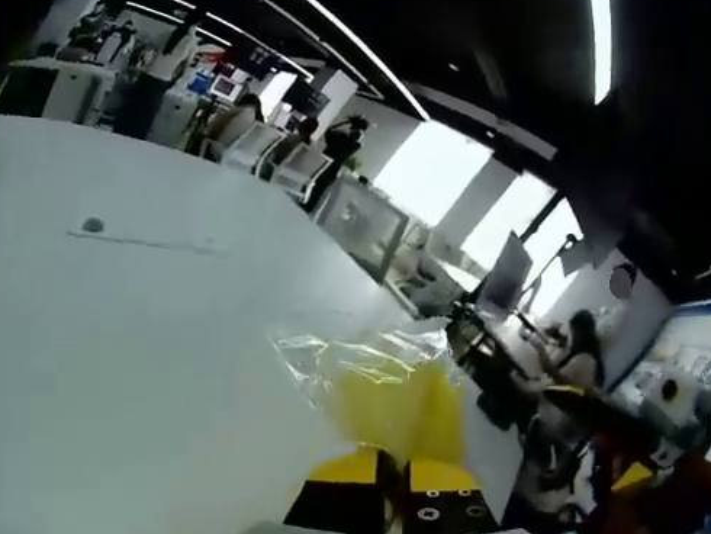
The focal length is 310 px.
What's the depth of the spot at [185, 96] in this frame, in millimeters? Roughly 2135 millimeters.
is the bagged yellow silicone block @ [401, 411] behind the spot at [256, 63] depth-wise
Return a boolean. False
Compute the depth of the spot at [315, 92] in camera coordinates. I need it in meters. Close to 2.880 meters.
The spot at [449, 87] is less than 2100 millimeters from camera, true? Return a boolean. False
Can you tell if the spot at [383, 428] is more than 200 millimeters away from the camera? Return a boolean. False
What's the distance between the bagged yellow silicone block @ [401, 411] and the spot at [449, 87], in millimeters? It comes to 4165 millimeters.
